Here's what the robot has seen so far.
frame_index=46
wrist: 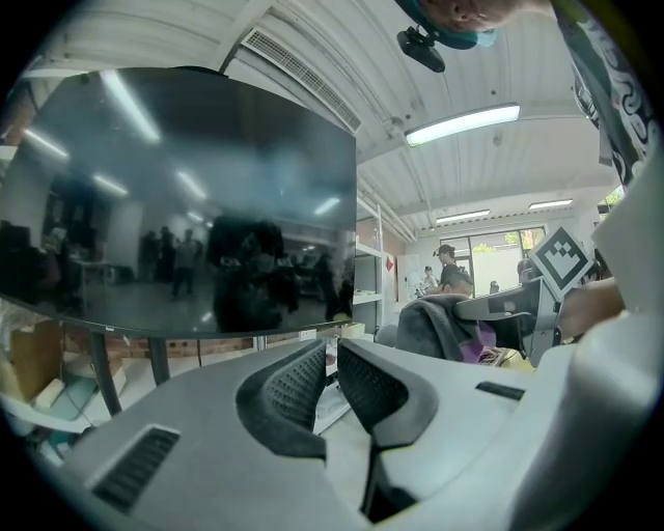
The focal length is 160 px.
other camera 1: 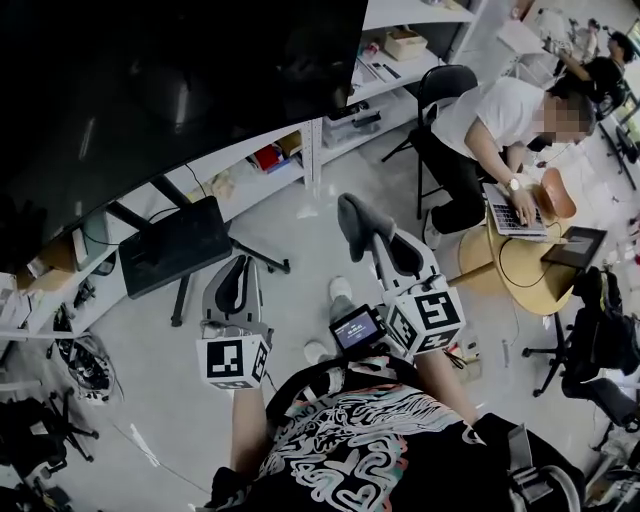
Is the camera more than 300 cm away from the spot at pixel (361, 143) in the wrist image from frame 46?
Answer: No
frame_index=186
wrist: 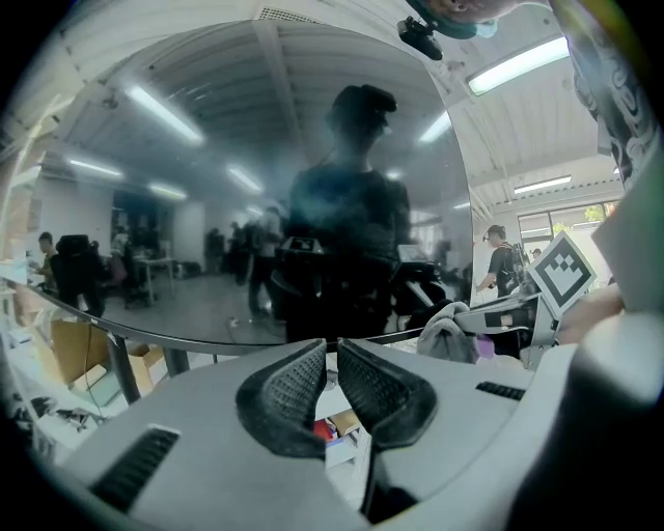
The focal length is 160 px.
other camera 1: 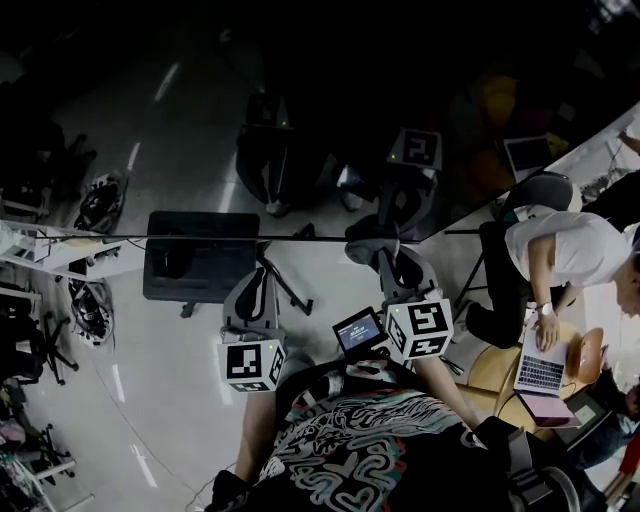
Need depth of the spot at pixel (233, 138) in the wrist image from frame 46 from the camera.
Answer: Roughly 29.7 cm
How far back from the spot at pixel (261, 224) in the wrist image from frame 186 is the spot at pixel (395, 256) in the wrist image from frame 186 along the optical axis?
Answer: Roughly 3.8 cm
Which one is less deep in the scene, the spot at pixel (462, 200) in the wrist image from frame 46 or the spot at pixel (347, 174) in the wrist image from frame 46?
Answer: The spot at pixel (347, 174) in the wrist image from frame 46
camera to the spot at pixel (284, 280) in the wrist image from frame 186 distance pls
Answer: Roughly 16.1 cm
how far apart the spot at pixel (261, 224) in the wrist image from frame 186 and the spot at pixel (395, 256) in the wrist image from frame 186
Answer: Roughly 16.2 cm
